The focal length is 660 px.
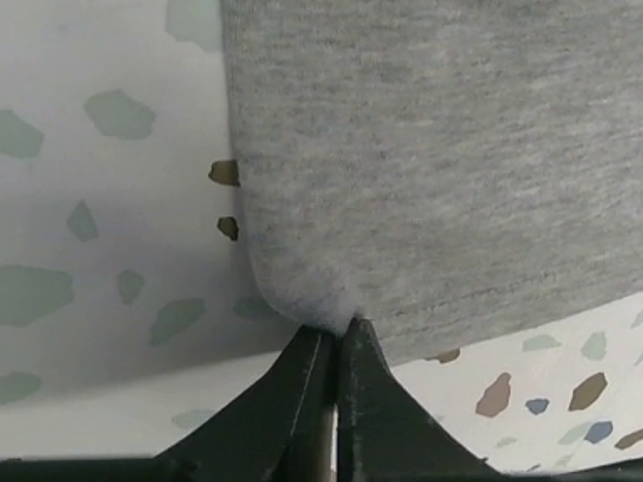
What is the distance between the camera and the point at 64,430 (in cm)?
14.7

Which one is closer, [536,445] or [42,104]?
[42,104]

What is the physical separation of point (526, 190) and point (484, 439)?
10.2 cm

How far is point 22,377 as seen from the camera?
13.3 cm

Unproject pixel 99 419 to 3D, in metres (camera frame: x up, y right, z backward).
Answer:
(-0.039, -0.048, -0.148)

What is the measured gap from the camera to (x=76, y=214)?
0.114 metres

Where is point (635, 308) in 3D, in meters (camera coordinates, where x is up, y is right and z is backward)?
(-0.020, 0.095, -0.191)

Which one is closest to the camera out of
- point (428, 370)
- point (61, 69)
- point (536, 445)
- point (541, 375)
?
point (61, 69)

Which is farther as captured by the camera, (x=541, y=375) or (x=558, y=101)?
(x=541, y=375)

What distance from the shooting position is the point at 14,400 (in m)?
0.136

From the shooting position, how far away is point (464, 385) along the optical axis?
18.6cm

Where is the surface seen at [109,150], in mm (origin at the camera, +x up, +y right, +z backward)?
(15, -34, -109)

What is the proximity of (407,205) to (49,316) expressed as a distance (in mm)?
72

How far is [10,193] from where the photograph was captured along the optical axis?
10.9cm

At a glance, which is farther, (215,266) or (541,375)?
(541,375)

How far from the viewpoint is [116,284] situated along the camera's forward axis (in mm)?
126

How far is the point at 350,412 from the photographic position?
91mm

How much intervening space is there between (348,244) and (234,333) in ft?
0.105

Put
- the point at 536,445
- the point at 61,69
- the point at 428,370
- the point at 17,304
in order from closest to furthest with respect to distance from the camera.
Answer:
the point at 61,69 < the point at 17,304 < the point at 428,370 < the point at 536,445

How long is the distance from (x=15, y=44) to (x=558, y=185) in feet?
0.358

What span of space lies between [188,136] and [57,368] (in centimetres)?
5.7

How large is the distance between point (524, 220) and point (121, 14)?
3.75 inches

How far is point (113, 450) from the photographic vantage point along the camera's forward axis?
156mm
